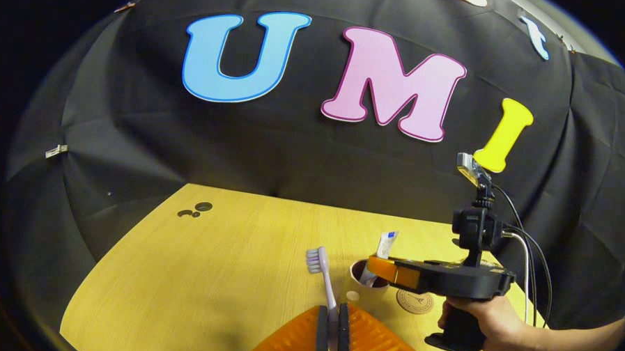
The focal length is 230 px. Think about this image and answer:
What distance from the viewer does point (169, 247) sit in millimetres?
406

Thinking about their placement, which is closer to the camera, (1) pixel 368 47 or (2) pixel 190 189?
(1) pixel 368 47

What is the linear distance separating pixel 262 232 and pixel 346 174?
303 mm

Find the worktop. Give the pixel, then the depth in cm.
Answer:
[204, 281], 34.6 cm

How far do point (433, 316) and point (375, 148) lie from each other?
50.2 centimetres

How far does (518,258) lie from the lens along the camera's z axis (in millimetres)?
608

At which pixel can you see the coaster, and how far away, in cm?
(414, 300), 36.7 cm

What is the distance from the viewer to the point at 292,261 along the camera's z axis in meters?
0.450

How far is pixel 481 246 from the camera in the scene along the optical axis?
0.176 meters

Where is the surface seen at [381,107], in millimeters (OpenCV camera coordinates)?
(171, -206, 536)

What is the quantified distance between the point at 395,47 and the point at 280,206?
0.604m

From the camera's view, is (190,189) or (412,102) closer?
(412,102)

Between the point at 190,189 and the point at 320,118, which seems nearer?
the point at 320,118

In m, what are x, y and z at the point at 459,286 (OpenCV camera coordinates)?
(0.124, 0.103, 0.136)

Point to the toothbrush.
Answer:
(324,277)

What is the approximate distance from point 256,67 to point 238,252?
1.624ft

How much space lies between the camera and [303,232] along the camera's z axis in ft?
1.839

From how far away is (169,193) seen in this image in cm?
65.5

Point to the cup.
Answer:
(368, 275)

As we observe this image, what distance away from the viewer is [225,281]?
358 mm

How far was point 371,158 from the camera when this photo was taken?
61.6 centimetres
